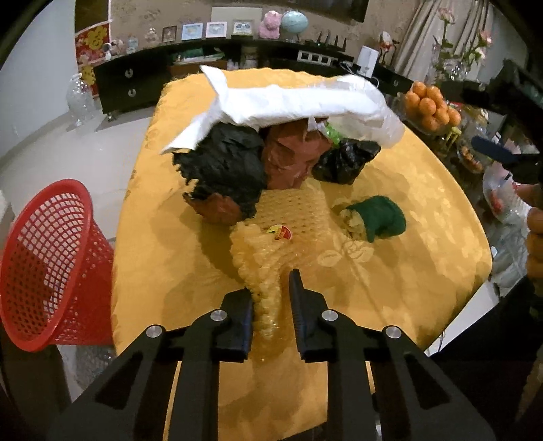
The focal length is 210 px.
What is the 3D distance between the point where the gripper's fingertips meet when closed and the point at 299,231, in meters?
0.047

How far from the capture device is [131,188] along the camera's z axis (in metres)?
0.180

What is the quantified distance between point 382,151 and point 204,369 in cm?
35.3

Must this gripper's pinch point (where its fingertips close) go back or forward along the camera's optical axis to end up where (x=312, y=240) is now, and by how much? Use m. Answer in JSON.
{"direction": "forward", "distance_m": 0.033}

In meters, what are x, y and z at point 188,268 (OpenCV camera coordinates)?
(-0.061, 0.031, 0.144)

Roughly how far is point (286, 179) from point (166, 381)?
0.520 feet

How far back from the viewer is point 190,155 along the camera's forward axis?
5.46 inches

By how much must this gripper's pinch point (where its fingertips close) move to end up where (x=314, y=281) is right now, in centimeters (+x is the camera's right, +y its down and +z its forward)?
(3.2, 0.7, 2.2)

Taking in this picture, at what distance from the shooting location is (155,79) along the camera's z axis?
35.28 inches

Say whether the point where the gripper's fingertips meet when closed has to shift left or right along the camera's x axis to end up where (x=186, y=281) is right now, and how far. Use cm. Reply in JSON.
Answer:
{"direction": "left", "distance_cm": 6.1}

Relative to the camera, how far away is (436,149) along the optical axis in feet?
1.439

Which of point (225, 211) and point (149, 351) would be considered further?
point (225, 211)

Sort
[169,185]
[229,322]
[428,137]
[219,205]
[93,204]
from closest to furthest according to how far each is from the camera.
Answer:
[229,322], [219,205], [169,185], [428,137], [93,204]

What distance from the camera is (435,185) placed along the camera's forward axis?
0.266 metres

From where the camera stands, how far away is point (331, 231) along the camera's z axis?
0.182 meters

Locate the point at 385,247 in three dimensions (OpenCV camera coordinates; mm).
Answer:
(109, 21, 180)

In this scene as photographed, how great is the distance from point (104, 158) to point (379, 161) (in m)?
1.135

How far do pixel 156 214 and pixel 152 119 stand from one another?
208 mm

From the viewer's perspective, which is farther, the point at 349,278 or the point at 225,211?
the point at 349,278

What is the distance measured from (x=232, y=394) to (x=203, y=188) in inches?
5.34

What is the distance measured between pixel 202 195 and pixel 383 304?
162 millimetres

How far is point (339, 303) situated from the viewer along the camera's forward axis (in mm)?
144

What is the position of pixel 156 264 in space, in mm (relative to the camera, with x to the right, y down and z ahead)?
(-87, 29, 141)

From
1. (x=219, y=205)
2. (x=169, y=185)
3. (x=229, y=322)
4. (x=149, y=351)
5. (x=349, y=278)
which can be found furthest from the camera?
(x=169, y=185)

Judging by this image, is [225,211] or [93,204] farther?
[93,204]

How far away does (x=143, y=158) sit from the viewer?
0.208 metres

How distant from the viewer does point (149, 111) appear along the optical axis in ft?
3.398
